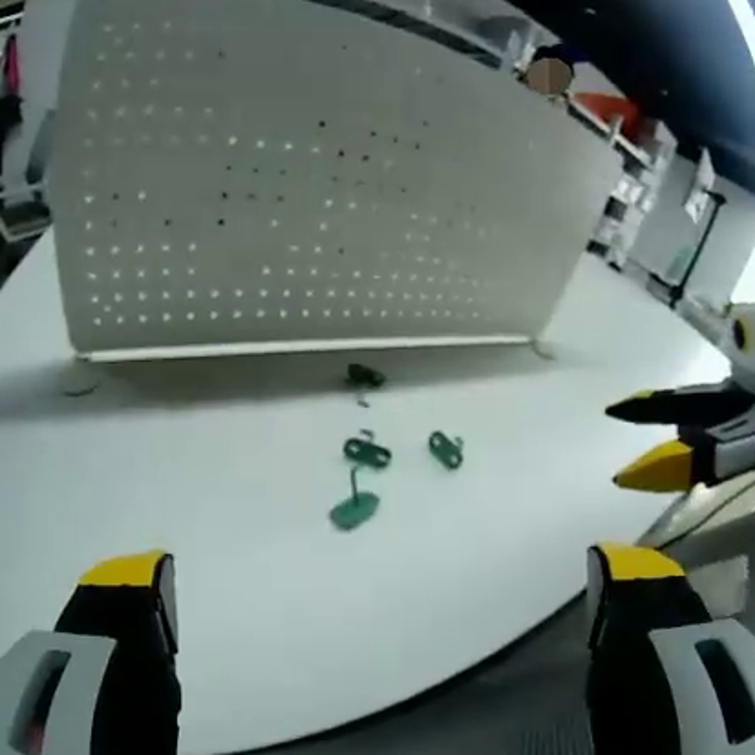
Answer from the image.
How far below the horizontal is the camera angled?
37°
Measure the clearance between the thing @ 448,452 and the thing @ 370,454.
2.0 inches
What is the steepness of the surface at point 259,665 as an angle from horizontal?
0°
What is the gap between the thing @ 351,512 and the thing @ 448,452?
3.4 inches
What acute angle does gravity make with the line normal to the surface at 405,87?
90°
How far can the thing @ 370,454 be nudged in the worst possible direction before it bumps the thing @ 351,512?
1.3 inches
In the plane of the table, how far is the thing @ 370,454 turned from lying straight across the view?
11°
